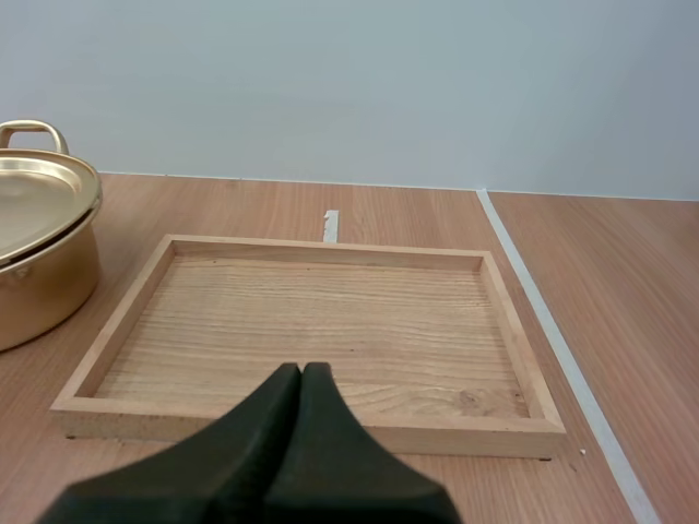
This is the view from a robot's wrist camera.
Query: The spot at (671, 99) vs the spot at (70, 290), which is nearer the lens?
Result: spot at (70, 290)
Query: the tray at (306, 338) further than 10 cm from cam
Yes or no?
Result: Yes.
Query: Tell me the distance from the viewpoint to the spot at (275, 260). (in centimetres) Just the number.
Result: 33.8
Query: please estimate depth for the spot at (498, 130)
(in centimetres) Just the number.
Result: 43.0
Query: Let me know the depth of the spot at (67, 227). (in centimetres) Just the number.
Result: 25.1
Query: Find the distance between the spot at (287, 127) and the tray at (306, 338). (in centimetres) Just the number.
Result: 24.6
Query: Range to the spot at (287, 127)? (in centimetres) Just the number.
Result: 42.9
